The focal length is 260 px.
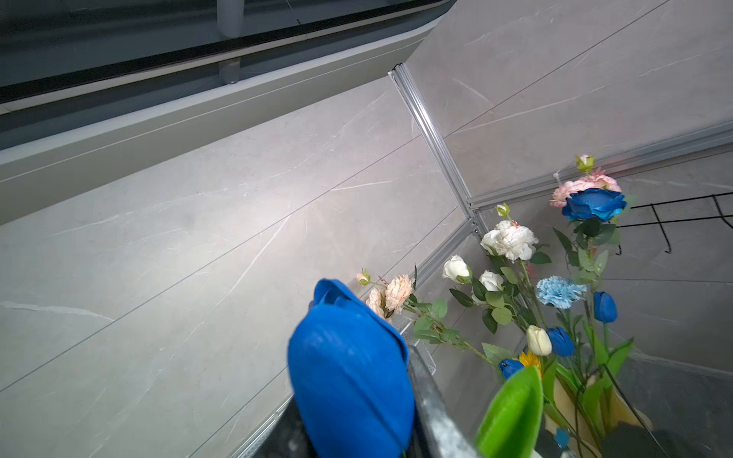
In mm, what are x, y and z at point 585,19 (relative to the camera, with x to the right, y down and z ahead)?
(401, -341, 466)

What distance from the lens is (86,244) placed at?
42.1cm

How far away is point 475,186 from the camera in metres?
0.805

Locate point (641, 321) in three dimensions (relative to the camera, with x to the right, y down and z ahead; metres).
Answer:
(0.684, 0.239, 0.636)

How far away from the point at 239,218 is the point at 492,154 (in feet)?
2.180

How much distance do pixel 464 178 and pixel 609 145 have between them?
0.353 meters

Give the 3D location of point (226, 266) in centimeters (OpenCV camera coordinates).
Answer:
(-27.7, 8.9, 51.0)

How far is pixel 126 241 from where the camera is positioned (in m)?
0.444

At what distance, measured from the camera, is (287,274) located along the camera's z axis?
56.1 centimetres

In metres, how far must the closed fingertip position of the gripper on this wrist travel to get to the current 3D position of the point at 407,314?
0.510

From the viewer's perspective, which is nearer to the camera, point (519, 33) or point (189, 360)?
point (189, 360)

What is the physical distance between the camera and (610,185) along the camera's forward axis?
47.6cm

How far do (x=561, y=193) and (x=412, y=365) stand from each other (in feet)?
1.727

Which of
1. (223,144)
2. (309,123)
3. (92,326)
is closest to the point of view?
(92,326)

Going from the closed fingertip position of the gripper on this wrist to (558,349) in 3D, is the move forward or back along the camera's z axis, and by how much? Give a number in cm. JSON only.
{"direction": "forward", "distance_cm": 32.2}

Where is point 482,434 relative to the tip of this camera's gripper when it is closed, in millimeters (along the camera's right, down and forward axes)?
(54, 43, 23)

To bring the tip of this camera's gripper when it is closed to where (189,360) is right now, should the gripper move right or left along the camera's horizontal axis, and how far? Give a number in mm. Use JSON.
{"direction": "left", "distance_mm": 320}

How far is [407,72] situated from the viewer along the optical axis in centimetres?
78.8

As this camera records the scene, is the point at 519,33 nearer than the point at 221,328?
No

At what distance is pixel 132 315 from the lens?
17.16 inches

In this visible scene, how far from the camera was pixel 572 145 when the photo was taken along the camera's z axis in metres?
0.568

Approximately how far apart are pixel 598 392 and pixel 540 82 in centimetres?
56.2

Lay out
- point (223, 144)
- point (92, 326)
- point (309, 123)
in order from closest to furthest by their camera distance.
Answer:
point (92, 326) → point (223, 144) → point (309, 123)

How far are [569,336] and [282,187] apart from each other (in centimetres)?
61.4

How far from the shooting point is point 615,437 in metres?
0.266

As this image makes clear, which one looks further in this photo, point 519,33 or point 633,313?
point 633,313

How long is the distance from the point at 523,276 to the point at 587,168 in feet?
0.785
